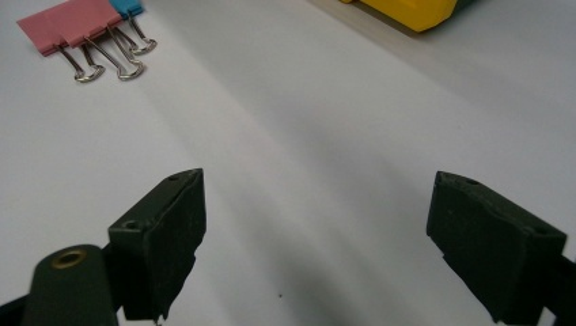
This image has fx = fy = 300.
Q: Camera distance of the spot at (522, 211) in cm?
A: 7.1 centimetres
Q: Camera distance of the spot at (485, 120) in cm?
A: 16.7 centimetres
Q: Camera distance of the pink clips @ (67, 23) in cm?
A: 21.6 centimetres
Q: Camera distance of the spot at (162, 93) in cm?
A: 19.7 centimetres
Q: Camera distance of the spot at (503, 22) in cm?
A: 21.1 centimetres
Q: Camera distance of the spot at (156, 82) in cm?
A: 20.3 centimetres
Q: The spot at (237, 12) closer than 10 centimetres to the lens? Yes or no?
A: no
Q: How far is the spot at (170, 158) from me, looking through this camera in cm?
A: 16.9 centimetres
